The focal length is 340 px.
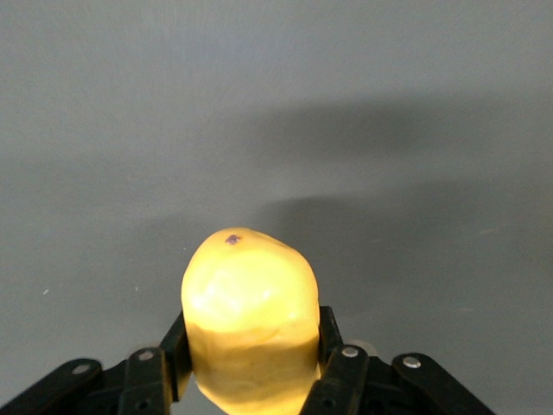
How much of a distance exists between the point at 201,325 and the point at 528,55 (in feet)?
0.69

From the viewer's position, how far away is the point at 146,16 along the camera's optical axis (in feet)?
0.56

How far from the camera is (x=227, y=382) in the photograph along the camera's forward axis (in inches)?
5.08

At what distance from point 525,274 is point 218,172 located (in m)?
0.22

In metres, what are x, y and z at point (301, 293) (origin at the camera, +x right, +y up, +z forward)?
(0.009, -0.032, 0.130)

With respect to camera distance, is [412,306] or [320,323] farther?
[412,306]

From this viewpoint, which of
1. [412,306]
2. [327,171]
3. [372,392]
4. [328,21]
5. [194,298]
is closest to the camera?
[372,392]

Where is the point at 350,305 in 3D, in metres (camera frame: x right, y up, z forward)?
(0.052, -0.069, 0.245)

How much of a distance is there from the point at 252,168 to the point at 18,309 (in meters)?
0.21

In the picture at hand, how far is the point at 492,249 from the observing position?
0.22 m

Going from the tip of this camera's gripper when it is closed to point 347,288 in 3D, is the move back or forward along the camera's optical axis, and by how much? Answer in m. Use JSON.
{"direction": "forward", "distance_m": 0.074}

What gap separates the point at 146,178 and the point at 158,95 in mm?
51

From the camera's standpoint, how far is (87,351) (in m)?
0.27

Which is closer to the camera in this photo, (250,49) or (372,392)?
(372,392)

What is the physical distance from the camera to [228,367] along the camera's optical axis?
0.13 meters

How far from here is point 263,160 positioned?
200 millimetres

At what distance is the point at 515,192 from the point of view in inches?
8.15

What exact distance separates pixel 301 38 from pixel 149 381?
166 millimetres

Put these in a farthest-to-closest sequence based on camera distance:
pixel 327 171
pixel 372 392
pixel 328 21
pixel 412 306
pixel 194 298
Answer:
pixel 412 306
pixel 327 171
pixel 328 21
pixel 194 298
pixel 372 392

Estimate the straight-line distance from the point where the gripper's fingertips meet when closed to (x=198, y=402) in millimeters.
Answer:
175

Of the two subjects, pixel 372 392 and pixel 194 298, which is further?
pixel 194 298

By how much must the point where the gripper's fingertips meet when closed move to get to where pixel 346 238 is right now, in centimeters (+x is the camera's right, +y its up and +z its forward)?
(5.4, 4.4, 5.7)

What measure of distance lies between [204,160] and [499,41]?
0.564 ft

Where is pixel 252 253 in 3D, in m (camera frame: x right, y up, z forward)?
(-0.010, -0.017, 0.131)

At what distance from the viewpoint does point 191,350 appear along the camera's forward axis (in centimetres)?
13.3

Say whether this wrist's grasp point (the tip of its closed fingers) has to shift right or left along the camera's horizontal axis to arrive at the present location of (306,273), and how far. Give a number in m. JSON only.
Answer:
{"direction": "right", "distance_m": 0.021}

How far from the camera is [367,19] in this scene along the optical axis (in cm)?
16.9
